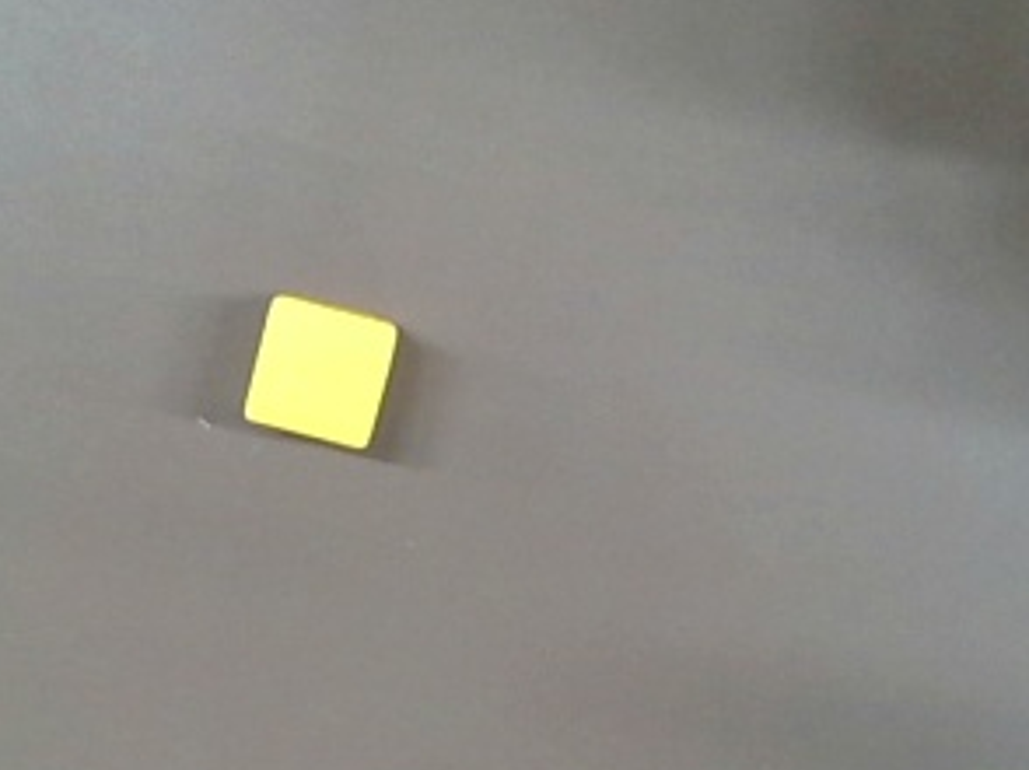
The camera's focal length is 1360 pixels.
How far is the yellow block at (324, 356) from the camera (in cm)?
52.2
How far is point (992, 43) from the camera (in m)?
0.54
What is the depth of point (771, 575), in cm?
58.6
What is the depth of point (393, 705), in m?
0.60
